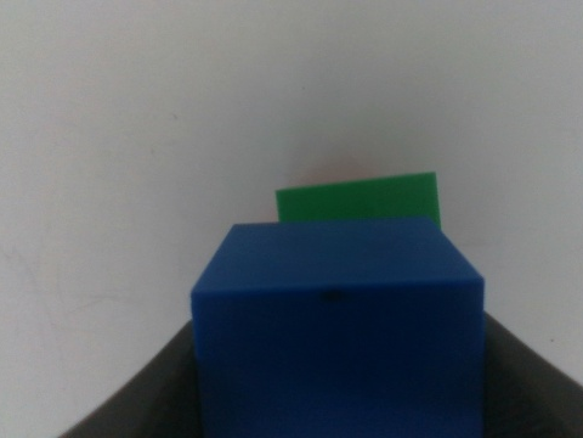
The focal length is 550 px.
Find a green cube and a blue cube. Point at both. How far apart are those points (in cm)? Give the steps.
Green cube: at (394, 195), depth ~ 19.4 cm
Blue cube: at (340, 302), depth ~ 10.3 cm
Gap across the image ~ 3.2 cm
Depth gap = 19.4 - 10.3 = 9.1 cm
Total distance = sqrt(gap across the image**2 + depth gap**2) = sqrt(3.2**2 + 9.1**2) = 9.6 cm
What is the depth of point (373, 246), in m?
0.133
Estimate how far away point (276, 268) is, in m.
0.116
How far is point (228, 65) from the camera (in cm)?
26.4
